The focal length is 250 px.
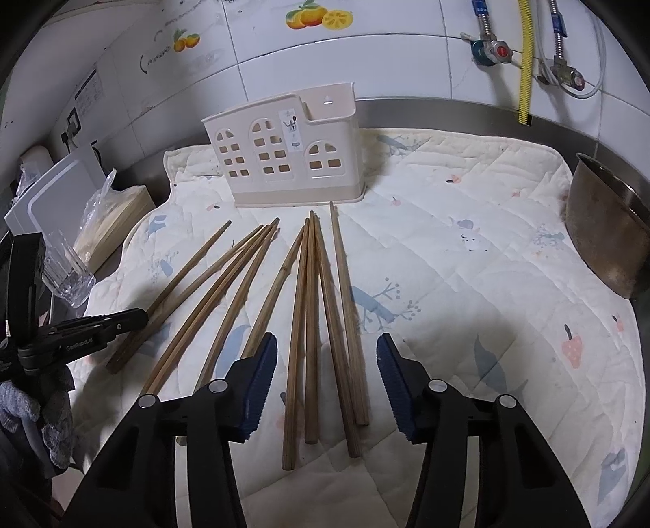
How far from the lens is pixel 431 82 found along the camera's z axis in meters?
0.26

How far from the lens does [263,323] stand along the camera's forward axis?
189mm

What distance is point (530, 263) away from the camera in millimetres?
181

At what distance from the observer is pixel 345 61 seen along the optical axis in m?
0.27

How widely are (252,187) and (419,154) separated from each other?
24.5cm

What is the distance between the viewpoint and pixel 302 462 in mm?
115

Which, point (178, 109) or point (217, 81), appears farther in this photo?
point (178, 109)

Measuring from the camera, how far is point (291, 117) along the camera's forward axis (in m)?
0.23

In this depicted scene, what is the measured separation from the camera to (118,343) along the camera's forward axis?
0.20 meters

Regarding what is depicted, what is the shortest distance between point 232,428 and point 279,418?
8.8 centimetres

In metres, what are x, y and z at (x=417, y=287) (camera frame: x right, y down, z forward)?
(0.074, 0.009, 0.191)

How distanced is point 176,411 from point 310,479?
0.300 ft

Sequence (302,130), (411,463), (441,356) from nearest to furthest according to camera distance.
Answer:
(411,463) < (441,356) < (302,130)

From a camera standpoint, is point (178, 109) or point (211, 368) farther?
point (178, 109)

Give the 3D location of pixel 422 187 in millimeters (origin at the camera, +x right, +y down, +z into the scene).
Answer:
(130, -119, 301)

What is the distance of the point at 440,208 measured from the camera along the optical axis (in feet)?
0.86

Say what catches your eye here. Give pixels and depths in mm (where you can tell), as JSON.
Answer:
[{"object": "metal bowl", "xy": [605, 236]}, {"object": "beige utensil holder", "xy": [284, 150], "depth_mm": 262}, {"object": "quilted mat", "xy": [467, 293], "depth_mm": 177}, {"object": "glass", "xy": [67, 272]}]

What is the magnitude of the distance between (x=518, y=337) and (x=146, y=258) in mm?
449
